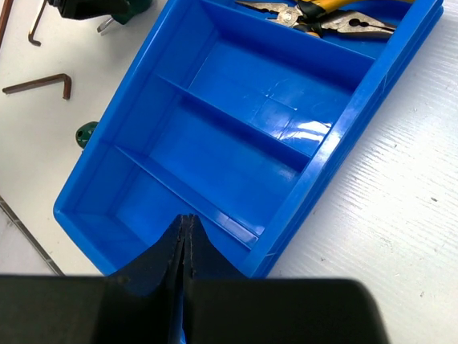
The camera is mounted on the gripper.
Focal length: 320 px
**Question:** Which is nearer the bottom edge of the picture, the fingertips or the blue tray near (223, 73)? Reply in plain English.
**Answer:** The fingertips are closer to the bottom edge than the blue tray near (223, 73).

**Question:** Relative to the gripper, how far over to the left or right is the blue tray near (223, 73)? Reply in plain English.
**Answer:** Approximately 28 millimetres right.

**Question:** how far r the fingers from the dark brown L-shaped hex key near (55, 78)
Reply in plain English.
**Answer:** 422 millimetres.

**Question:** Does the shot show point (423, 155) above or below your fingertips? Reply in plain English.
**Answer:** In the shot, point (423, 155) is above the fingertips.

